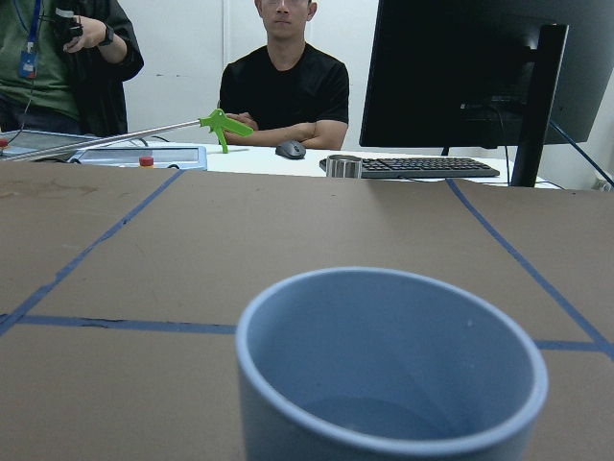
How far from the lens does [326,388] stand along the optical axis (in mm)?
163

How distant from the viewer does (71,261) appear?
37.8 centimetres

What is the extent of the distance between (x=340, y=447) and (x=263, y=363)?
0.062 m

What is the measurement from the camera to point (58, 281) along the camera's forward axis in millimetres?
346

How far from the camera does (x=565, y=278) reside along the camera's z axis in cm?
39.5

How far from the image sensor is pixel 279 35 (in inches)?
57.17

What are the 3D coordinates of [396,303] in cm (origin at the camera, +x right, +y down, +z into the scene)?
(3.0, 2.5, 15.1)

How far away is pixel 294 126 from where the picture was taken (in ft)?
4.862

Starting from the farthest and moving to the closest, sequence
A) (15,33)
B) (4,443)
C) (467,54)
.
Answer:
(15,33) > (467,54) > (4,443)

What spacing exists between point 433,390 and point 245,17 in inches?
99.53

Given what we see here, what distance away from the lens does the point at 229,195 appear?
0.569 m

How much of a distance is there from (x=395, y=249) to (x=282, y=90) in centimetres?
117.5

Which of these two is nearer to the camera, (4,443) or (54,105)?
(4,443)

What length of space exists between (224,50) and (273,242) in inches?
88.55

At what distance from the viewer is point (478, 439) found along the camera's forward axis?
0.300 ft

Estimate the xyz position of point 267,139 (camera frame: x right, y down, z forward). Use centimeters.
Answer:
(-13.5, -29.3, 145.6)

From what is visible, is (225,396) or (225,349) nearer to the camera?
(225,396)

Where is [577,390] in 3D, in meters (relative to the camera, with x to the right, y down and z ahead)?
(0.157, 0.094, 0.258)

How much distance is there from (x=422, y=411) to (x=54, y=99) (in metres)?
1.730

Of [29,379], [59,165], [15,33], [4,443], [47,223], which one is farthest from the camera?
[15,33]

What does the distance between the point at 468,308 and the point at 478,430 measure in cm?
3.6

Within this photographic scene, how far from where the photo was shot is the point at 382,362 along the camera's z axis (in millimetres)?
159

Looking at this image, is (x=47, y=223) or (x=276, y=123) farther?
(x=276, y=123)
